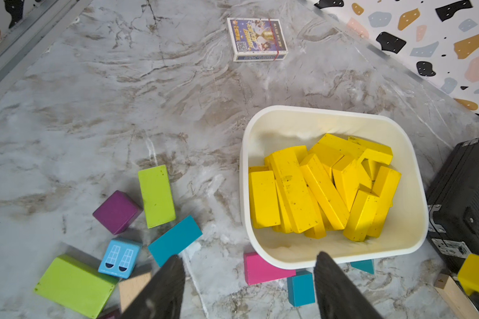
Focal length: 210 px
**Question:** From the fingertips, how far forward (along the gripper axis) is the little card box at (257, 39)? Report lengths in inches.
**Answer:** About 11.2 in.

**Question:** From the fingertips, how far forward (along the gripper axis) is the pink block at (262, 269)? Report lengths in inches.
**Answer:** About 3.8 in.

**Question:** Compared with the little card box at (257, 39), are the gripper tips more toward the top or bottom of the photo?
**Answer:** Bottom.

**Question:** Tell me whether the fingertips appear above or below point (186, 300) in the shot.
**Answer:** Above.

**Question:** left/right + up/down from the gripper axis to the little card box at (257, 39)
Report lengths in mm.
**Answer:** 11 mm right, then 71 mm up.

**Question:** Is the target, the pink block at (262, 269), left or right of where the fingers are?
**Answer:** Right.

